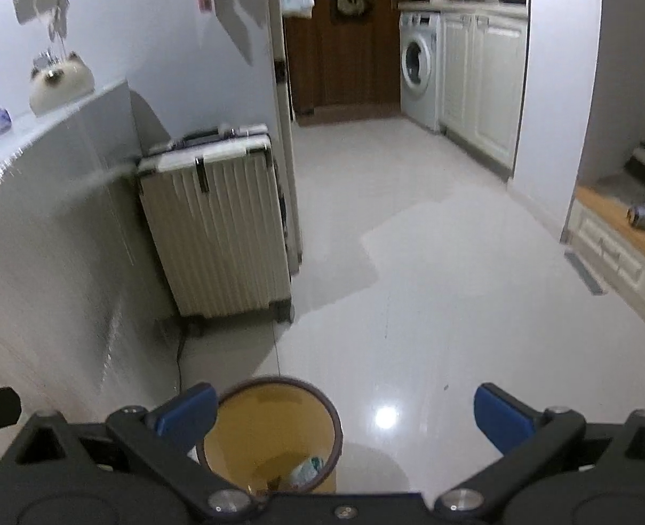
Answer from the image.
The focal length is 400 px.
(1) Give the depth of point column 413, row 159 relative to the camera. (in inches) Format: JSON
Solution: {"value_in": 85.7}
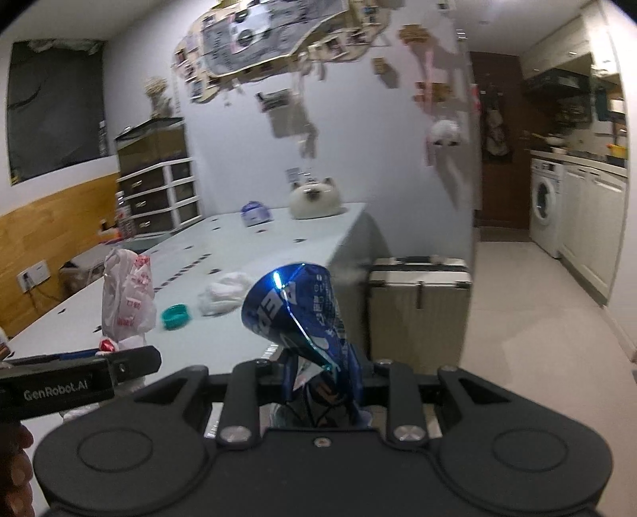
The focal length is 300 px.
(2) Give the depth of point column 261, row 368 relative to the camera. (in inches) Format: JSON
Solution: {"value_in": 3.9}
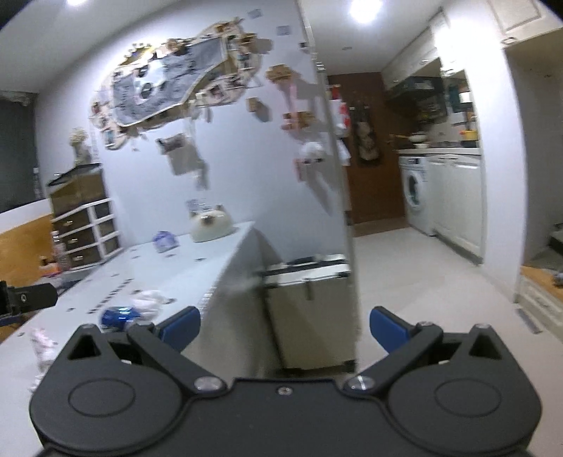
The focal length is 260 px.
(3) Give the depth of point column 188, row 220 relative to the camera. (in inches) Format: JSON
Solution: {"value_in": 46.4}
